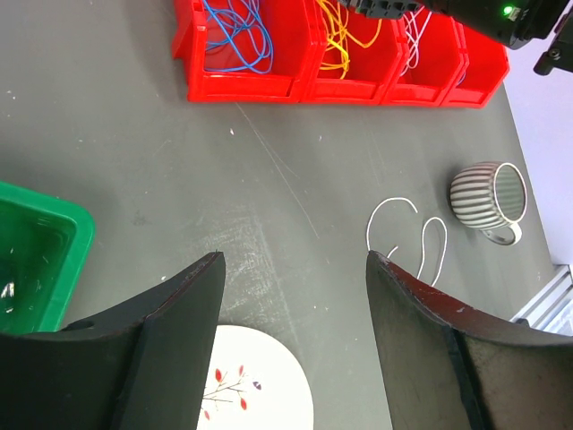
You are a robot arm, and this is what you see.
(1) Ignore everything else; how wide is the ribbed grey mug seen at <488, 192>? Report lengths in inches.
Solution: 4in
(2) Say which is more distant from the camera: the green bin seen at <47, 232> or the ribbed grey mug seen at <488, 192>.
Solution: the ribbed grey mug
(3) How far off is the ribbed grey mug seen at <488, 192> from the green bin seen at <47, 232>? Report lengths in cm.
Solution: 50cm
